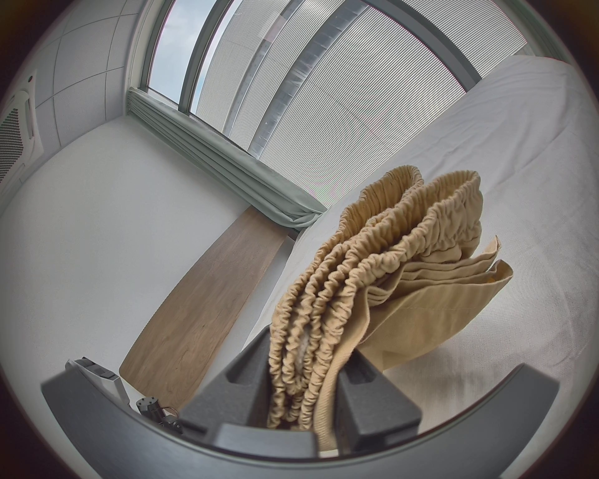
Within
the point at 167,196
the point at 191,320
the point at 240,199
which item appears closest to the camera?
the point at 191,320

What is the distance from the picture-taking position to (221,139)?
1042 millimetres

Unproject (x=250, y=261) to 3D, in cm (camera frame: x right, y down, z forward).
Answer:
(-32.8, 14.5, 106.2)

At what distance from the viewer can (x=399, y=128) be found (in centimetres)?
73.7

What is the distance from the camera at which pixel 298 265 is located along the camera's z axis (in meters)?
0.895

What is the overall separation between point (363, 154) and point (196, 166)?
1367mm

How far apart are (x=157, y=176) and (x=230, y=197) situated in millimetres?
640

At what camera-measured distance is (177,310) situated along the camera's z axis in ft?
2.265

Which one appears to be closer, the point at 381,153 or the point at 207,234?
the point at 381,153

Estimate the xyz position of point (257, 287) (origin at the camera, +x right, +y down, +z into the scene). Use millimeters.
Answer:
(-269, 305, 995)

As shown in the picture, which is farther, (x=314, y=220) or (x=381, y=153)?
(x=314, y=220)

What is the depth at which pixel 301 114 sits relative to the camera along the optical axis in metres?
0.870

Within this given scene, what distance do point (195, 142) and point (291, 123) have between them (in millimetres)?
805

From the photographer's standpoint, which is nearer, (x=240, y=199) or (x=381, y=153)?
(x=381, y=153)

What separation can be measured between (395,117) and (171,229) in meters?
1.547

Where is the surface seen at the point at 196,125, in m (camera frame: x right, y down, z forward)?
(-0.817, -0.910, 0.978)

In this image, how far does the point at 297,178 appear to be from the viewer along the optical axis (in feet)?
3.860

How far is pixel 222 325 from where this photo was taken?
77.7 centimetres

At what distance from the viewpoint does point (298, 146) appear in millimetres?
1017

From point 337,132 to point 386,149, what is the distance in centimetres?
32.6

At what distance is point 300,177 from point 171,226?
0.974 metres

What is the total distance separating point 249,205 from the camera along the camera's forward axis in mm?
1299

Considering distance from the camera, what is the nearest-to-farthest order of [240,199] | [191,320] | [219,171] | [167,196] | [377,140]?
[191,320] → [377,140] → [167,196] → [219,171] → [240,199]
